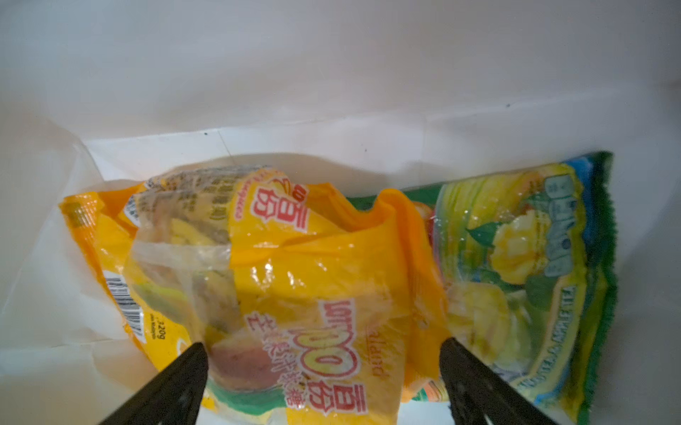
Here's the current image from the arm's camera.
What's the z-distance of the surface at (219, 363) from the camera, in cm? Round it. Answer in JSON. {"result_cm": 10}
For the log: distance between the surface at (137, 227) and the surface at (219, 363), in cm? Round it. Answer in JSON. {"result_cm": 7}
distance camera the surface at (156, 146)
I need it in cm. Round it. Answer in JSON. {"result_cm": 11}
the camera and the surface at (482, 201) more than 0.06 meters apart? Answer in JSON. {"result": true}
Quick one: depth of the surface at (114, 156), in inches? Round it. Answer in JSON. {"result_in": 5}
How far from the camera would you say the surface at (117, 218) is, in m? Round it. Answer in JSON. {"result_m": 0.11}
